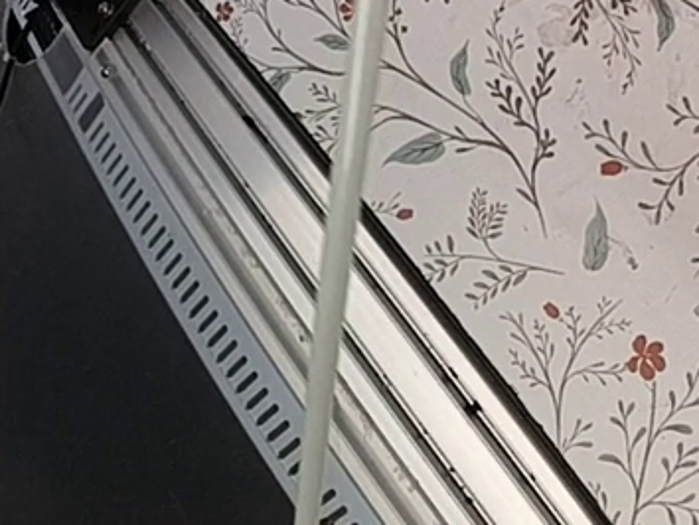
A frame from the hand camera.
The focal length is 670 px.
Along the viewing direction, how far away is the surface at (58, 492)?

441 millimeters

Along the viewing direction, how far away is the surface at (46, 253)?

459 millimeters

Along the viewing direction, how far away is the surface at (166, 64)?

417 millimeters

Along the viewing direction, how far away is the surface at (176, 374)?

395 millimeters

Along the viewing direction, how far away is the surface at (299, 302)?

360 millimeters

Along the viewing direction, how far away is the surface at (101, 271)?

429 millimeters

